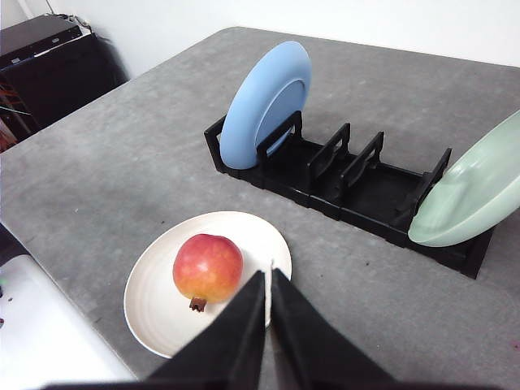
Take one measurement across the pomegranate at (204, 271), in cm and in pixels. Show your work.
Physical size ≈ 8.0 cm
Edge pixels: (179, 291), (237, 246)
Apparent size = √((237 - 179)² + (291 - 246)²) = 73 px
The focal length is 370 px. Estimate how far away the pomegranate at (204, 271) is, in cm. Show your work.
Depth = focal length × physical size / apparent size = 370 × 8.0 / 73 = 40.5 cm
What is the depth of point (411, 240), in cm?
43.4
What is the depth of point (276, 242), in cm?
46.4
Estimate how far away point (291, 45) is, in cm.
47.6
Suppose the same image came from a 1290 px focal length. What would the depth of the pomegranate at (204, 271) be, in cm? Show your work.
Depth = focal length × physical size / apparent size = 1290 × 8.0 / 73 = 141.4 cm
